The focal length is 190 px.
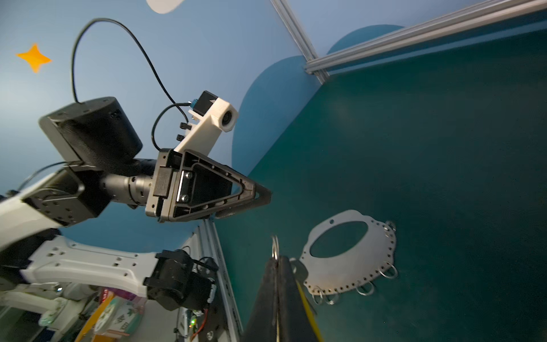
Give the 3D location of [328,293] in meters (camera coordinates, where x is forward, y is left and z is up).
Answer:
(0.295, -0.081, -0.197)

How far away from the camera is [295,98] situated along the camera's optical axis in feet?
2.639

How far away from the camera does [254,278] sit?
1.338ft

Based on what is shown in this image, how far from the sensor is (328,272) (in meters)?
0.315

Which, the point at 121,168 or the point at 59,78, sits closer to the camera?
the point at 121,168

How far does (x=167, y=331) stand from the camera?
478 millimetres

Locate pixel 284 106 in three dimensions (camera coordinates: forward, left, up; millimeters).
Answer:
(790, -35, 192)

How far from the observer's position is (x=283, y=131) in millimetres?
808

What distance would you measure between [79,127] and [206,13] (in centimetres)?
59.7

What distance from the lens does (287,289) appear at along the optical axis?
0.233ft

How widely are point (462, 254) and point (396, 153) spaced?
0.184 metres

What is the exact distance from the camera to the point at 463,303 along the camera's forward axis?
204mm

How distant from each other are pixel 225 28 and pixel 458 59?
647 millimetres

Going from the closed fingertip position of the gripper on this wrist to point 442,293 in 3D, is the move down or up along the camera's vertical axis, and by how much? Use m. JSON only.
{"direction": "down", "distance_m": 0.096}

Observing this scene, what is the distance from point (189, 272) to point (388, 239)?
0.395 m

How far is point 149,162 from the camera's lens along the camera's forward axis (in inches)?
8.72

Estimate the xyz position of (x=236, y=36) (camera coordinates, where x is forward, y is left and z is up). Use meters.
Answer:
(0.669, 0.137, 0.390)

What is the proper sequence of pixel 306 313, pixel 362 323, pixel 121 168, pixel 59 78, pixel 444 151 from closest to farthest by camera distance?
pixel 306 313
pixel 121 168
pixel 362 323
pixel 444 151
pixel 59 78

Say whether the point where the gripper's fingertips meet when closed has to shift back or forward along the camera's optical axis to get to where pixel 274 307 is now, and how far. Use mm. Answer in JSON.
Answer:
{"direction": "back", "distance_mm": 29}

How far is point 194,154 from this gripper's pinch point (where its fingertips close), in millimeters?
126

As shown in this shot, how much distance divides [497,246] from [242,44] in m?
0.754

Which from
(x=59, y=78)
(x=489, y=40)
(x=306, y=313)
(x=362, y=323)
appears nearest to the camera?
(x=306, y=313)

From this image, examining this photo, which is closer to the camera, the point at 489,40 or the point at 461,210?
the point at 461,210

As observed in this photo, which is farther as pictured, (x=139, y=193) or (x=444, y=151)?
(x=444, y=151)

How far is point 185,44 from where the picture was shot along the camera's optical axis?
2.001ft

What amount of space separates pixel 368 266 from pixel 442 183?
0.525ft

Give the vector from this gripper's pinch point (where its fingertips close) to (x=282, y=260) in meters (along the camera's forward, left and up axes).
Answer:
(-0.007, -0.004, 0.006)
